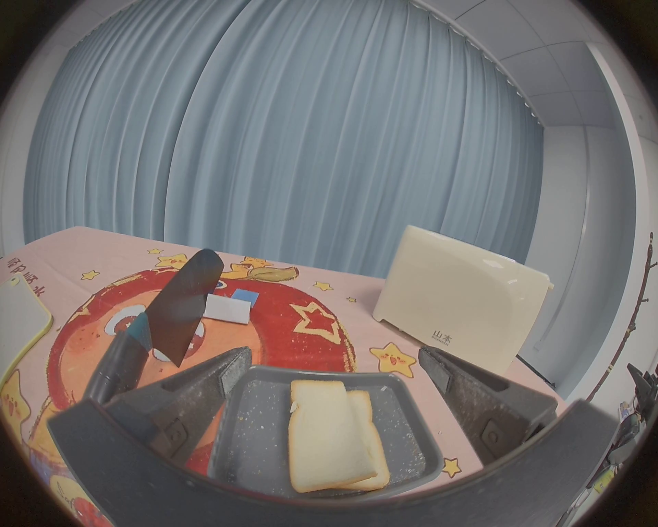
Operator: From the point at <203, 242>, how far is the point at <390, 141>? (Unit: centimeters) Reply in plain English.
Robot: ~113.3 cm
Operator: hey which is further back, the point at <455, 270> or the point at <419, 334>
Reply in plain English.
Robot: Looks like the point at <419, 334>.
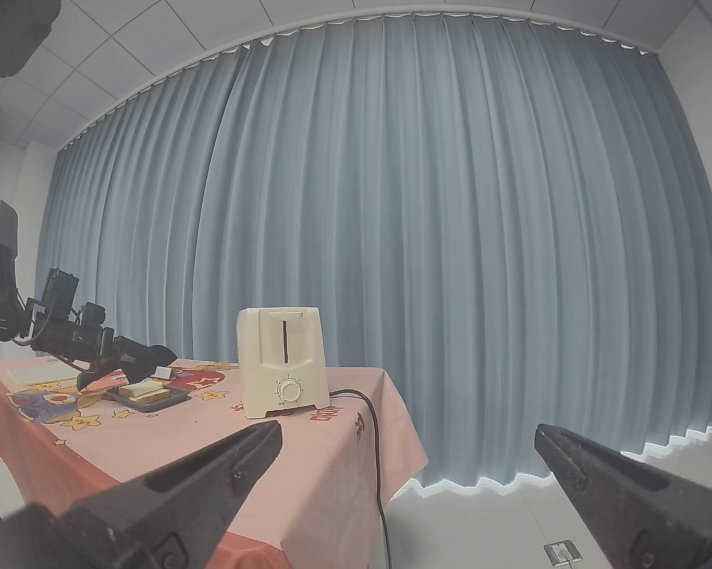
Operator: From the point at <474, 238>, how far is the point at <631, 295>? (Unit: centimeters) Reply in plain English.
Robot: ~87.4 cm
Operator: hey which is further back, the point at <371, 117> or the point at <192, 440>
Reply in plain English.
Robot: Looks like the point at <371, 117>.
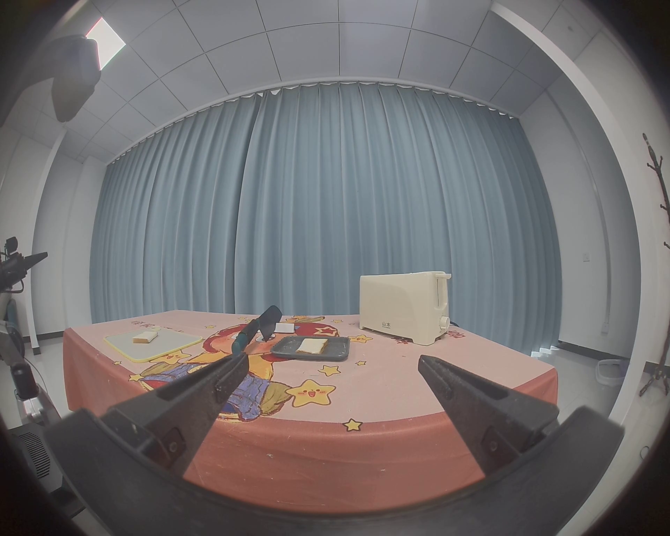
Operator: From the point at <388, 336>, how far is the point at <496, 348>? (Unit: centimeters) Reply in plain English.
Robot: ~24.9 cm
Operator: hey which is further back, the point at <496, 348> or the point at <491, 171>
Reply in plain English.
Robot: Looks like the point at <491, 171>.
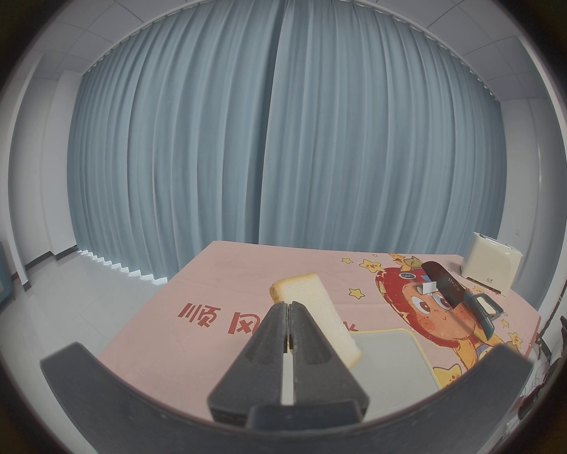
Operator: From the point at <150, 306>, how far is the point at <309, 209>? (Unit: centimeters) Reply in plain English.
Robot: ~95.1 cm
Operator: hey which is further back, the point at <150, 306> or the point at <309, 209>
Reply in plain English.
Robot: Looks like the point at <309, 209>.
